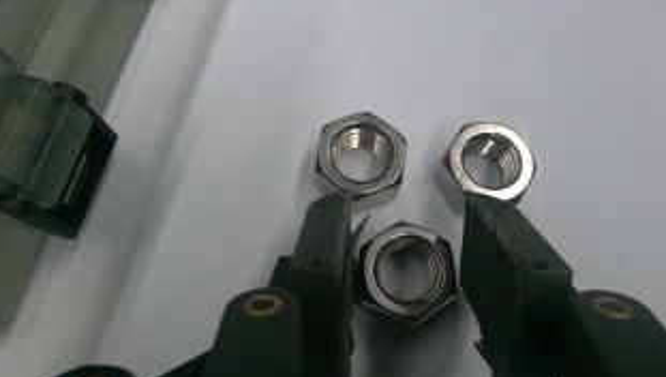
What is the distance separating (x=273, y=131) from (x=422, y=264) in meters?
0.052

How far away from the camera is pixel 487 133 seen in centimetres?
10.9

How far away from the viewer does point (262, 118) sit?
0.412ft

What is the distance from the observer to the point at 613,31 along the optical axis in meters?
0.137

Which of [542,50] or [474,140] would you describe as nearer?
[474,140]

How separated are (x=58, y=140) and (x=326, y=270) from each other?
6.1 cm

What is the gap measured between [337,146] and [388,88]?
0.027 meters

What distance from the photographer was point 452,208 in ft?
0.384

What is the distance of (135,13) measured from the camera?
130 millimetres

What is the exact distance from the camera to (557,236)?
0.115 metres

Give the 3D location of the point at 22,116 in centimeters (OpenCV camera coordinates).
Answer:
(-5.5, -1.3, 8.7)

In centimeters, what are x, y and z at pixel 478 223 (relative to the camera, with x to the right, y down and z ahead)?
(2.7, 0.7, 8.4)

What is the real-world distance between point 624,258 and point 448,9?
0.282 ft

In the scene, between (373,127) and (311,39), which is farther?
(311,39)

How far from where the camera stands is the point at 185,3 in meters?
0.138

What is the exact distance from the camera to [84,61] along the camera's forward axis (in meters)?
0.111

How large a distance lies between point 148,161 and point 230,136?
2.1 cm

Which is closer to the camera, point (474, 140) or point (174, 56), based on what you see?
point (474, 140)

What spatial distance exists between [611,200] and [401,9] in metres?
0.080

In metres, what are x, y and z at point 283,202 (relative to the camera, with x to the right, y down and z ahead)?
(-0.012, 0.004, 0.118)

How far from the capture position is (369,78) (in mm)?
130
